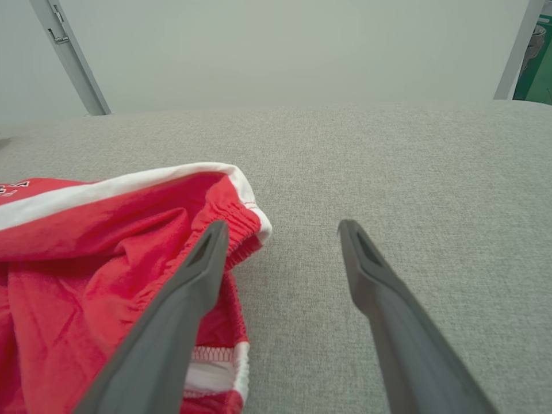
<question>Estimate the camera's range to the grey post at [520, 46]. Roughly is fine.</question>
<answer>Judging by eye, the grey post at [520, 46] is 52 centimeters from the camera.</answer>
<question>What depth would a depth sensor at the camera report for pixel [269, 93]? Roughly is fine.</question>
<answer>From the lens, pixel [269, 93] is about 64 centimeters away.</answer>
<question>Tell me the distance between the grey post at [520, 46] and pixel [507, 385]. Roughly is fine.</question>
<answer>From the grey post at [520, 46] to pixel [507, 385] it is 66 centimeters.</answer>
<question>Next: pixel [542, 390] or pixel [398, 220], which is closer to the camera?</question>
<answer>Between pixel [542, 390] and pixel [398, 220], the one more in the foreground is pixel [542, 390].</answer>
